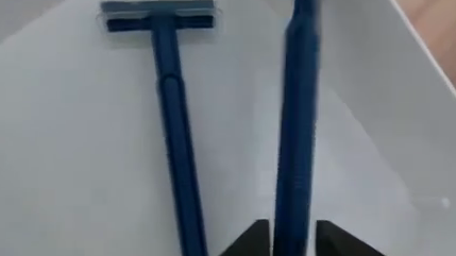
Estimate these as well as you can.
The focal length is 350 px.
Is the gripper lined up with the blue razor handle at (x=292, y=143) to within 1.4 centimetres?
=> Nope
